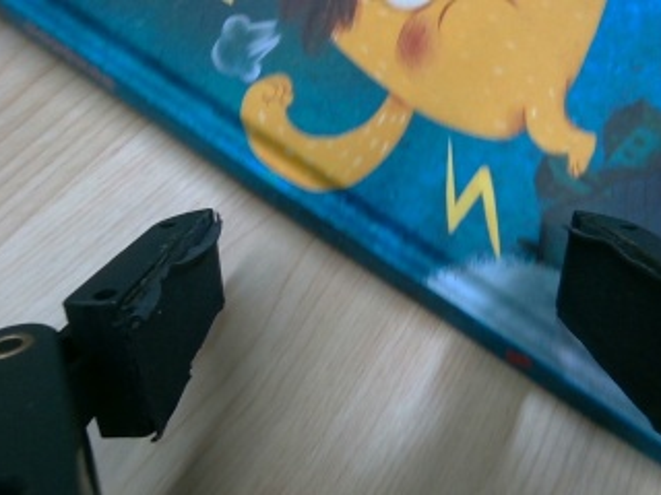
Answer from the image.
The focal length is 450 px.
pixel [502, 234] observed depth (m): 0.095
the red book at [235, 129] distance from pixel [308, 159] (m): not in this picture
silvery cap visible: false
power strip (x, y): can't see any power strip
